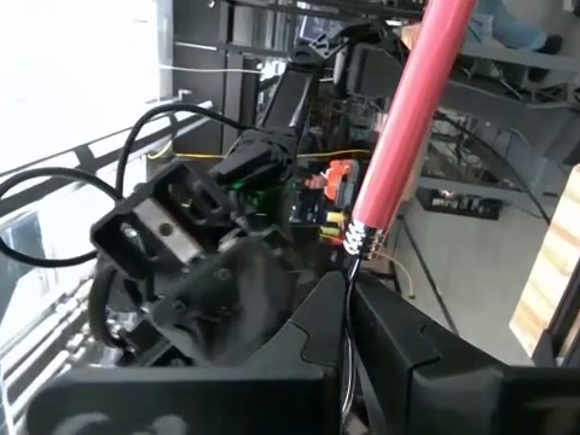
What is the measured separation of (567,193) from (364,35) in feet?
1.420

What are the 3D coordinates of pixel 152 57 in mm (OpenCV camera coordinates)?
(-1382, -1618, 4036)

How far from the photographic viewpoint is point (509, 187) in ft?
6.145

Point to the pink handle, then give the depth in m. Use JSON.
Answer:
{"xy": [410, 109], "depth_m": 0.087}

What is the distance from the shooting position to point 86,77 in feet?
10.022

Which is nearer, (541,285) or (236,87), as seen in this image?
(541,285)

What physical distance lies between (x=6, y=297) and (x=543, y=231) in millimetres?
2899

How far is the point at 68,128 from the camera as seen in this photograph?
2879 millimetres

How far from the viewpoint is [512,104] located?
16.58 inches

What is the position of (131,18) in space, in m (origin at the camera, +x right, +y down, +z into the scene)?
(-1.431, -1.795, 3.610)

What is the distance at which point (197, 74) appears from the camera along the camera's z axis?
4803mm

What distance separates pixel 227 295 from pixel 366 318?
3.75 inches

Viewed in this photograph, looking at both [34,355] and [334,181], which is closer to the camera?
[34,355]

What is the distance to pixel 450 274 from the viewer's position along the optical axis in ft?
10.766

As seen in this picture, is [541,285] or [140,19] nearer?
[541,285]

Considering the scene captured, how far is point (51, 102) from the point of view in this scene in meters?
2.709

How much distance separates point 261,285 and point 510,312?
2553 millimetres

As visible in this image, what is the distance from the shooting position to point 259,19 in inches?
182.23
